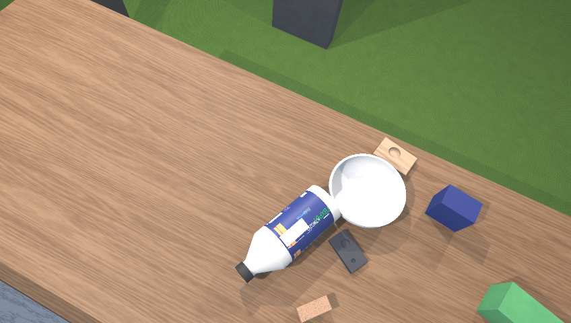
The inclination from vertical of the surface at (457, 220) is 0°.
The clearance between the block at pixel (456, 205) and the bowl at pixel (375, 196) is 2.0 inches.
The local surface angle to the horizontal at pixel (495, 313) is 90°.
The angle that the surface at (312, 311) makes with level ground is 0°.
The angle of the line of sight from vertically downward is 26°.
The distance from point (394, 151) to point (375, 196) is 4.1 inches.
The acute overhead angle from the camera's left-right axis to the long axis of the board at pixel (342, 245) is 57°.
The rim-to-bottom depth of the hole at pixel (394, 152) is 0.2 inches.
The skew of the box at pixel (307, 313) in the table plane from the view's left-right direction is 22°.
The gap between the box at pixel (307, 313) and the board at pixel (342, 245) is 2.2 inches.
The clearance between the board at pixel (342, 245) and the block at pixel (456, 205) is 5.7 inches.
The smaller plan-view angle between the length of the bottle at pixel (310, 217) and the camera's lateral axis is 42°.
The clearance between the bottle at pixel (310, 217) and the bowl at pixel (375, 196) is 0.2 inches.
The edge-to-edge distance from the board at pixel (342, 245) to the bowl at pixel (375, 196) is 0.6 inches.
